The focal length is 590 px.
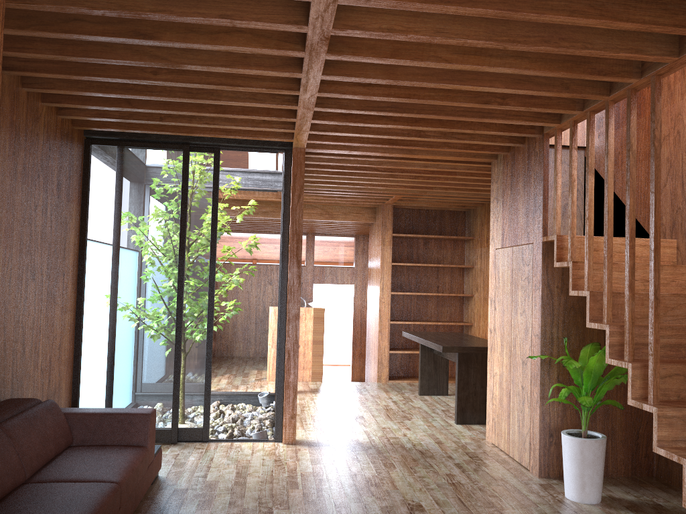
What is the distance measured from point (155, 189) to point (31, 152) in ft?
3.58

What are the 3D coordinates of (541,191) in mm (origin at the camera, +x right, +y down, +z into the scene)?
(1275, -469, 4010)

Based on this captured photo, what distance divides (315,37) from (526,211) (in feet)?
7.44

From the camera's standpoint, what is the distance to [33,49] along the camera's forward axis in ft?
9.34

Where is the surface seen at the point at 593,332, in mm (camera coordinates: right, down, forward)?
(1618, 489, 3997)

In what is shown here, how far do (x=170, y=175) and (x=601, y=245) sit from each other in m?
3.13

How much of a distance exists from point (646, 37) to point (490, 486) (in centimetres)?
267

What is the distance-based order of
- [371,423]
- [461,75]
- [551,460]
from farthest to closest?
[371,423] → [551,460] → [461,75]

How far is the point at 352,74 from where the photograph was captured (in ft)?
9.98

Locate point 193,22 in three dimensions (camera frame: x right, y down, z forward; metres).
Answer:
(-0.65, -0.98, 2.45)

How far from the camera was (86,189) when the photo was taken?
4449mm

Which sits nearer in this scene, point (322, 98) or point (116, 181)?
point (322, 98)

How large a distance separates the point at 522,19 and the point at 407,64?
0.65m

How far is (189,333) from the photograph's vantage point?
15.0 ft

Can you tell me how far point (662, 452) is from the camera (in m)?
2.68

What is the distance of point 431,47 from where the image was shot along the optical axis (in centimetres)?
281

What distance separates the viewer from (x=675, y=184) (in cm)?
391

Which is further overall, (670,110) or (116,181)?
(116,181)

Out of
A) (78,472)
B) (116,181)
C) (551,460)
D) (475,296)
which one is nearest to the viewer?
(78,472)

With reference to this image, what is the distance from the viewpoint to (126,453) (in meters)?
3.12

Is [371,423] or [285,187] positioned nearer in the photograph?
[285,187]

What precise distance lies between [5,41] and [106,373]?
2486 millimetres

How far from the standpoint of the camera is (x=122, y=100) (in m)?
3.70
